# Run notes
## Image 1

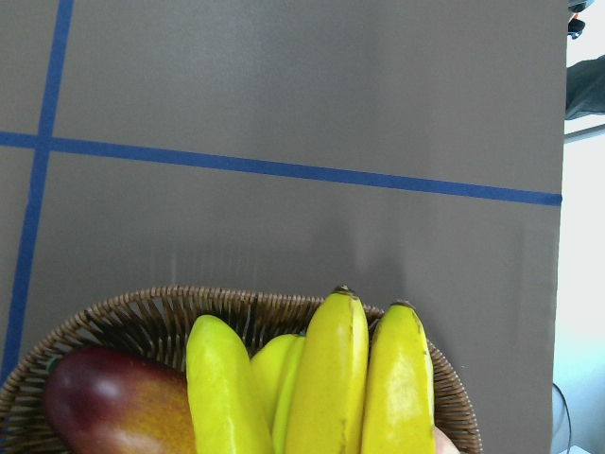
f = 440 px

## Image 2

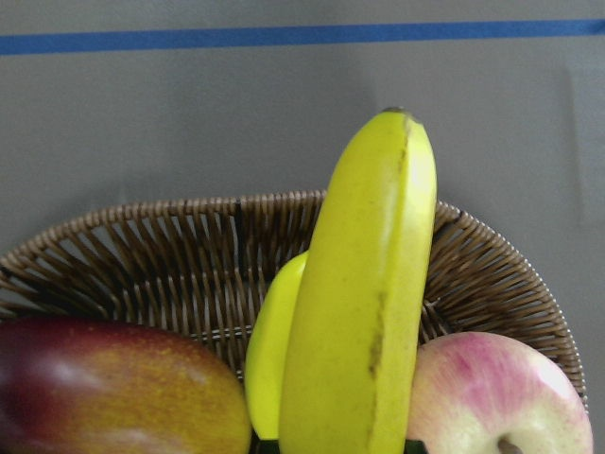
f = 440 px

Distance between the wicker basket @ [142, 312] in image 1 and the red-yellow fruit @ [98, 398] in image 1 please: 5.7 centimeters
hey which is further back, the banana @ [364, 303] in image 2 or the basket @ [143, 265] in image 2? the basket
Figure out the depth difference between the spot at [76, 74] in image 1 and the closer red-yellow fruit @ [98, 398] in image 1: 7.2 centimeters
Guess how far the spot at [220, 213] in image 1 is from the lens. 32.4 centimeters
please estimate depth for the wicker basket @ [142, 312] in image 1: 28.3 centimeters
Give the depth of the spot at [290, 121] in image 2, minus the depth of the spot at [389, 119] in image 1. -10.1 centimeters
